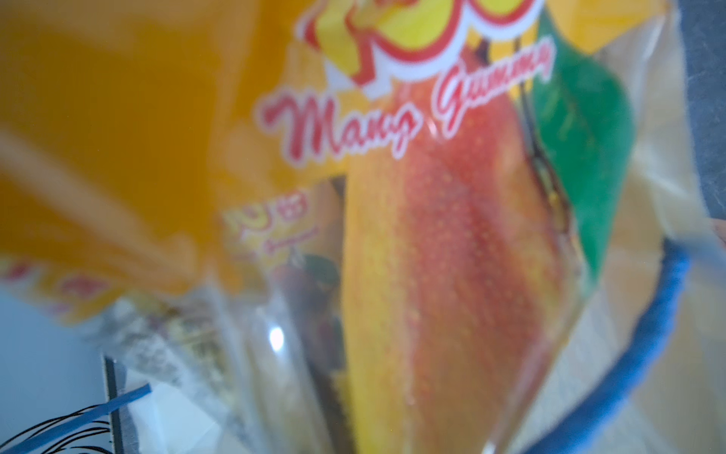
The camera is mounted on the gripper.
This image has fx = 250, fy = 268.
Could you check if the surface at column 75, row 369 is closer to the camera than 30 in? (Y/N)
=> Y.
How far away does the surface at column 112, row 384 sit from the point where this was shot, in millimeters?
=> 395 mm.
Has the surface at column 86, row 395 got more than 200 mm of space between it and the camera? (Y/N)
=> Y.
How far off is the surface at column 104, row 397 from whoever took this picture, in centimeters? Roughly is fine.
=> 39 cm.
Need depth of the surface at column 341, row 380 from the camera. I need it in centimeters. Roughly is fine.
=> 27 cm.
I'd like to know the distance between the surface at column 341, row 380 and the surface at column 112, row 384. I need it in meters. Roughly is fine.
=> 0.40 m.
